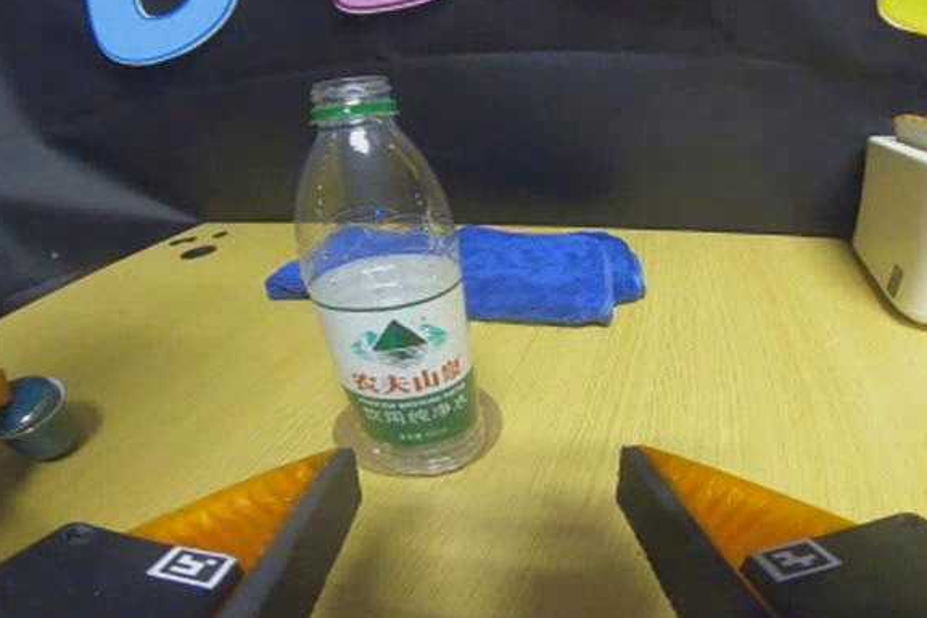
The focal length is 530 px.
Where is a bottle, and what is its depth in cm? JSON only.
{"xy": [375, 232], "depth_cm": 19.1}
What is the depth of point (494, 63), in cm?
53.3
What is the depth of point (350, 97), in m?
0.18
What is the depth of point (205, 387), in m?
0.37
